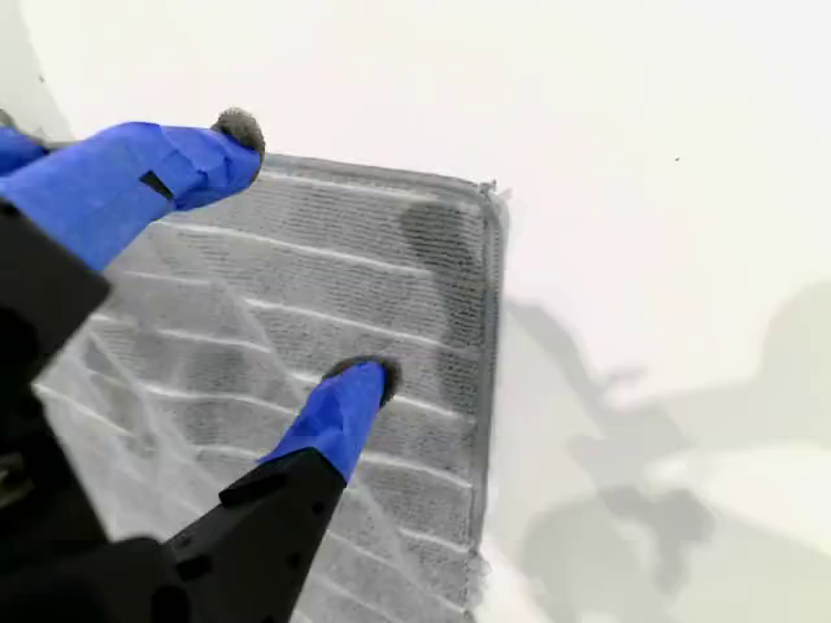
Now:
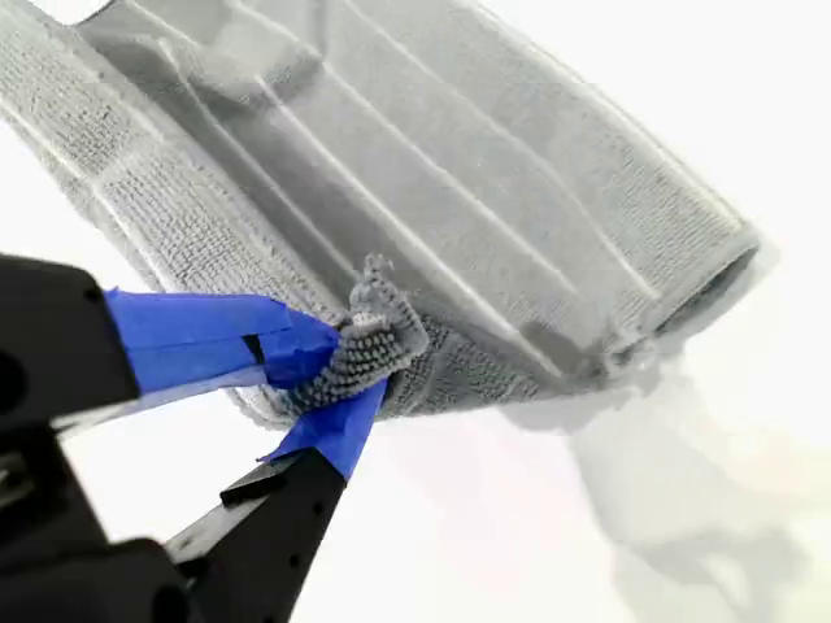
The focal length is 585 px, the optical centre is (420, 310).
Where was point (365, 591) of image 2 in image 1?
out of view
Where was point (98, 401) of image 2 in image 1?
on the gripper
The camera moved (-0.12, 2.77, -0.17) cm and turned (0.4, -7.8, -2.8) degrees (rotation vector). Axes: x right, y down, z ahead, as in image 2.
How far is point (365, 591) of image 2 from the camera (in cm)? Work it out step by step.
Match in image 1: out of view, so can't triangulate
Estimated depth ≈ 22.8 cm
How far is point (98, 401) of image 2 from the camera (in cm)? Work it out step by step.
Match in image 1: it moves with the camera, so can't triangulate
Estimated depth ≈ 6.5 cm
